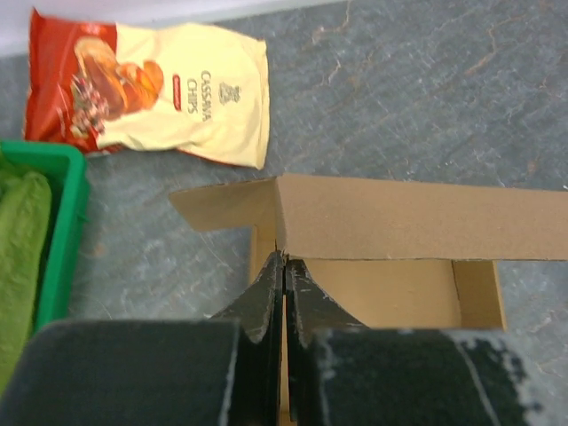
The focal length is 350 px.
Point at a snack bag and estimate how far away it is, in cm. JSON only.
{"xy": [184, 88], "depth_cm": 41.3}
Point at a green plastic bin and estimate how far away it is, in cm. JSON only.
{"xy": [62, 163], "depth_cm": 34.4}
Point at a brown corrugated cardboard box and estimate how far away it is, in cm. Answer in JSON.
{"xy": [403, 253], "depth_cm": 13.3}
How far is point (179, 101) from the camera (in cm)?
41.1
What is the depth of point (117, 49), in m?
0.407
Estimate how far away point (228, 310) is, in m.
0.086
